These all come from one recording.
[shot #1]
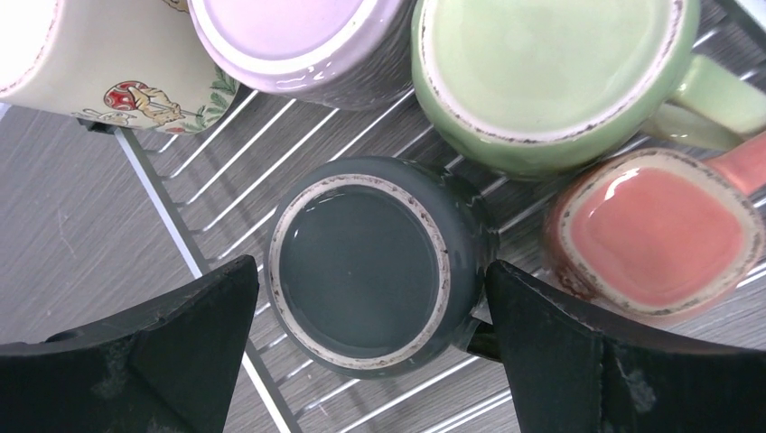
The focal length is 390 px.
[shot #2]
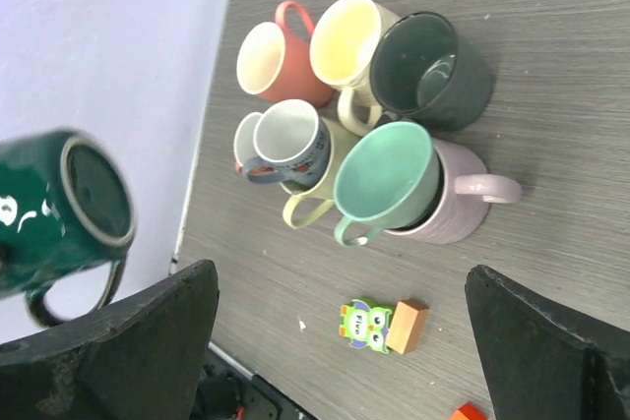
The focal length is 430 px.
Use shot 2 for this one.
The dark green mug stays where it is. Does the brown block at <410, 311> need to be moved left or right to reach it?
Left.

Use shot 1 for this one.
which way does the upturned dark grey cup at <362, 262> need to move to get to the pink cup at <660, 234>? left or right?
Right.

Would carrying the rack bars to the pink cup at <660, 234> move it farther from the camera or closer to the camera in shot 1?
Closer.

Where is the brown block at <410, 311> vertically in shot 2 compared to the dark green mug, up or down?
Down.

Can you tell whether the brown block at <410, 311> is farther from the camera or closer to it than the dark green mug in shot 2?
Farther.

